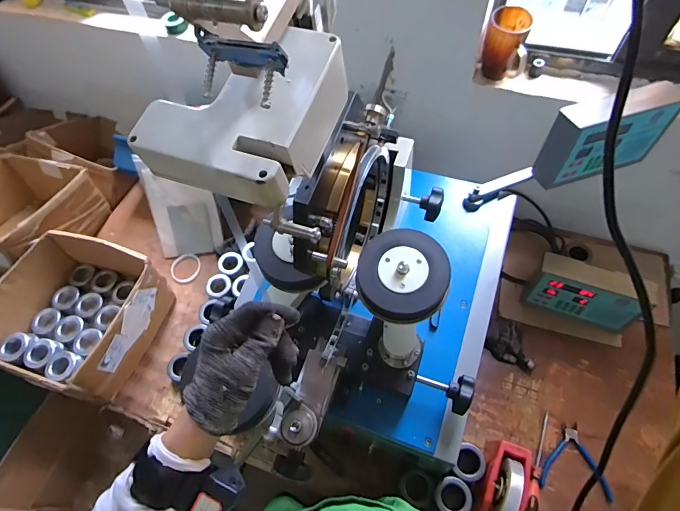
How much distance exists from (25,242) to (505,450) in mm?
1170

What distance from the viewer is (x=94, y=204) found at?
1149 millimetres

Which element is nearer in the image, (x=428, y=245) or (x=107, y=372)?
(x=428, y=245)

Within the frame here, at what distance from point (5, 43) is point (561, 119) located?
168.4 centimetres

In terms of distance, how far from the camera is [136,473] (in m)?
0.340

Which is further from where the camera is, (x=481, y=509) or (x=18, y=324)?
(x=18, y=324)

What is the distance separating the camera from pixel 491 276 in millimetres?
795

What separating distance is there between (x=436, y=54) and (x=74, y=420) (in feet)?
4.188

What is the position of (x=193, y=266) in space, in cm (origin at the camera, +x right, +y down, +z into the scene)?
(-41.0, 3.2, 110.5)

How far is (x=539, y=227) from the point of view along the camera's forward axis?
1.044m

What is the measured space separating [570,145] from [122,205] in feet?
3.929

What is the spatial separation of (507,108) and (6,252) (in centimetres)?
119.3

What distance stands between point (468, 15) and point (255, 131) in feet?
2.385

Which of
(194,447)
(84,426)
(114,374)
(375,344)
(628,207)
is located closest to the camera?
(194,447)

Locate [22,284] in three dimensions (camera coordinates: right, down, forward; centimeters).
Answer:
(-76.8, 7.2, 95.3)

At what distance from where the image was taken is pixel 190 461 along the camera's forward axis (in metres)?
0.344

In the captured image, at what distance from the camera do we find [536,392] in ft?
2.988

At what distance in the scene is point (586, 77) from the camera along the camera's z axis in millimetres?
838

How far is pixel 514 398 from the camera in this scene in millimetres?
904

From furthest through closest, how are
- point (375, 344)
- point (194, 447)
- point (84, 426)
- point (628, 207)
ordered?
1. point (84, 426)
2. point (628, 207)
3. point (375, 344)
4. point (194, 447)

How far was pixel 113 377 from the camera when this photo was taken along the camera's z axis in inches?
35.57

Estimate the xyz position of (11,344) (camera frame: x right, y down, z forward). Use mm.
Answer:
(-776, 211, 925)

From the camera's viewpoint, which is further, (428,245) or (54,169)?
(54,169)
